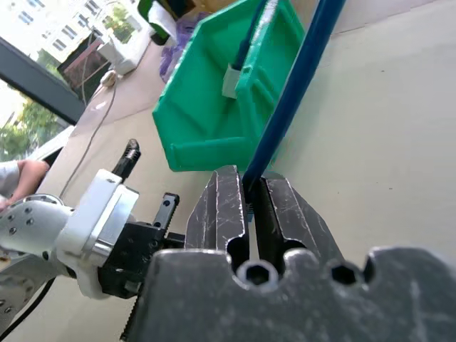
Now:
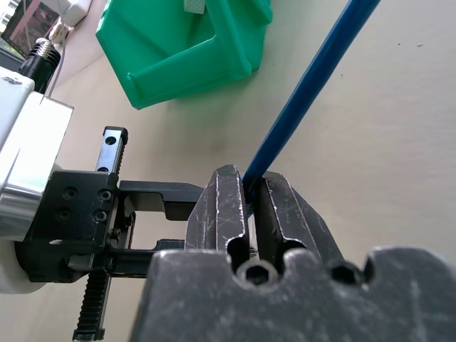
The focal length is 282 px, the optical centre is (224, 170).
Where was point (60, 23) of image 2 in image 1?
[112, 71]
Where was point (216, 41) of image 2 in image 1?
[243, 140]
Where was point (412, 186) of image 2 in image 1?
hidden
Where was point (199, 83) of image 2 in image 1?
[226, 164]
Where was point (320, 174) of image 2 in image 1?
hidden
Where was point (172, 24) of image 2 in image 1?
[210, 106]
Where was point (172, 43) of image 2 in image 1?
[208, 121]
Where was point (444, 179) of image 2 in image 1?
hidden
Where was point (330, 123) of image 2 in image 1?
[320, 215]
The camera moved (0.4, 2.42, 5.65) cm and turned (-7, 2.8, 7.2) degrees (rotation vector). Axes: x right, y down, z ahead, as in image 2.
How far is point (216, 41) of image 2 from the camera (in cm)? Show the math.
Same point in image 1: (243, 140)
Lens distortion: small
With the camera's turn undone = (243, 140) rotated by (7, -2.8, -7.2) degrees = (223, 103)
Disparity in y = 103 - 41 = 62 px
Pixels from centre = 103 - 170 = -67 px
Depth = (focal length * move down - pixels from centre * move ahead) / disparity = (282 * 2.42 - (-67) * 5.65) / 62 = (682.44 - (-378.55)) / 62 = 1060.99 / 62 = 17.1 cm
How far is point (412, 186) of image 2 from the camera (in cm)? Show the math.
Same point in image 1: hidden, so can't triangulate
Depth by eye ~ 11.1 cm
